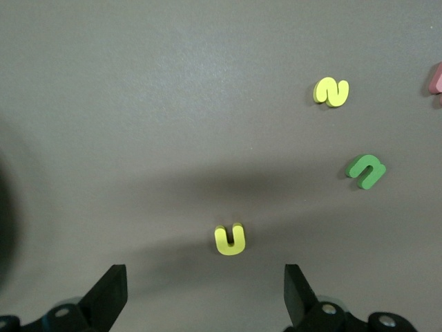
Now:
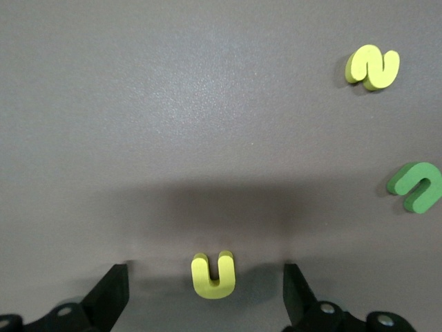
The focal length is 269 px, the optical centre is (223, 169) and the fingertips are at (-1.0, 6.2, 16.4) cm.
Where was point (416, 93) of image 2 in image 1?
[361, 108]
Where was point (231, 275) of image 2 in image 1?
[242, 238]
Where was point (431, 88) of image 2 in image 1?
[372, 105]
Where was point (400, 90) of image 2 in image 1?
[350, 106]
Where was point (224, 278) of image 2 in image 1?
[237, 241]
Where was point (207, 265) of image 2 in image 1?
[225, 233]
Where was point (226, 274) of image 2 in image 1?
[238, 238]
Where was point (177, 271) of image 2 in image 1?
[204, 238]
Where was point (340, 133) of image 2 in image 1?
[312, 137]
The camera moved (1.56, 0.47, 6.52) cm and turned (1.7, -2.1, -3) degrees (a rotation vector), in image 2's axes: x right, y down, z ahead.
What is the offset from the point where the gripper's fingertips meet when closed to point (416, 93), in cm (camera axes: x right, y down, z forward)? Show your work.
Match in image 1: (361, 108)
Lens distortion: small
Corrected for the turn = (361, 108) rotated by (-1.7, 2.1, 3) degrees = (376, 123)
Shift in x = 376 − 416 = -40 px
Pixels from centre = 376 − 223 = 153 px
Depth = (focal length × move right − pixels from centre × move ahead) ÷ shift = (269 × 1.56 − 153 × 6.52) ÷ (-40) = (419.64 − 997.56) ÷ (-40) = -577.92 ÷ (-40) = 14.4 cm
Right of the camera ≈ 10.5 cm
Down from the camera ≈ -4.1 cm
Offset = (right, down, depth) − fingertips = (10.5, -4.1, 14.4) − (-1.0, 6.2, 16.4) = (11.5, -10.3, -2.0) cm
Would the fingertips close on that exact spot? no
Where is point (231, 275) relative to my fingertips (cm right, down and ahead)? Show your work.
Match in image 1: (242, 238)
Lens distortion: small
Corrected for the turn = (242, 238) rotated by (-1.7, 2.1, 3) degrees = (248, 248)
Shift in y = 248 − 275 = -27 px
Pixels from centre = 248 − 169 = 79 px
Depth = (focal length × move down − pixels from centre × move ahead) ÷ shift = (269 × 0.47 − 79 × 6.52) ÷ (-27) = (126.43 − 515.08) ÷ (-27) = -388.65 ÷ (-27) = 14.4 cm
Right of the camera = (x − centre x) × depth ÷ focal length = (231 − 223) × 14.4 ÷ 269 = 0.4 cm
Down from the camera = (y − centre y) × depth ÷ focal length = (275 − 169) × 14.4 ÷ 269 = 5.7 cm
Offset = (right, down, depth) − fingertips = (0.4, 5.7, 14.4) − (-1.0, 6.2, 16.4) = (1.4, -0.5, -2.0) cm
Would the fingertips close on that exact spot? yes
